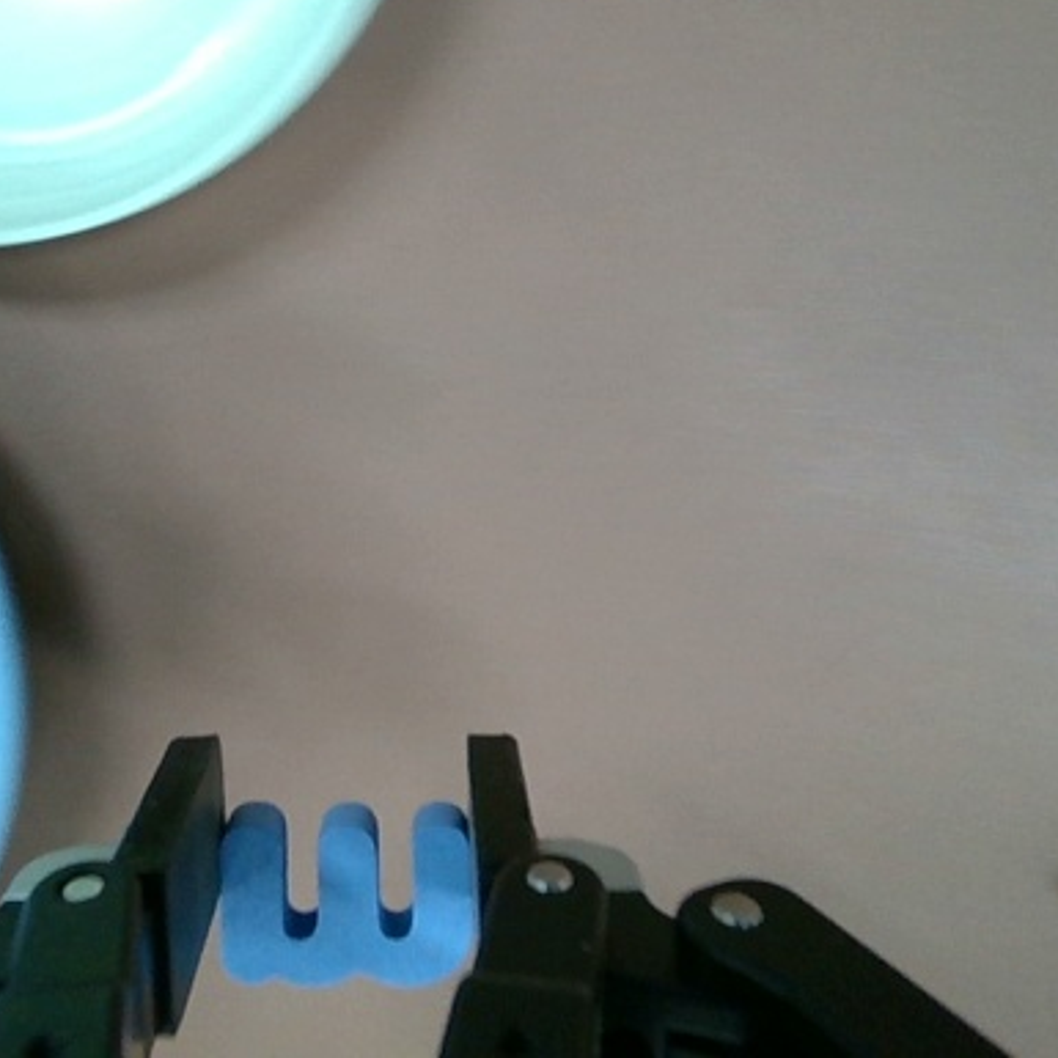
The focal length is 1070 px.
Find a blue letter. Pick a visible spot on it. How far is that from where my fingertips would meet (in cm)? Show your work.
Where the fingertips would meet: pixel (342, 790), depth ≈ 16.4 cm
Blue letter: pixel (344, 894), depth ≈ 14.7 cm
Ahead = object depth − fingertip depth = 14.7 − 16.4 = -1.7 cm
Right of the fingertips ≈ 0.1 cm
Down from the fingertips ≈ 0.9 cm
Distance = √(ahead² + right² + down²) = √((-1.7)² + 0.1² + 0.9²) = 1.9 cm
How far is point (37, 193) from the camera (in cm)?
24.6
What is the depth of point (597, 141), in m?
0.250
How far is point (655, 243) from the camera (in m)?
0.249
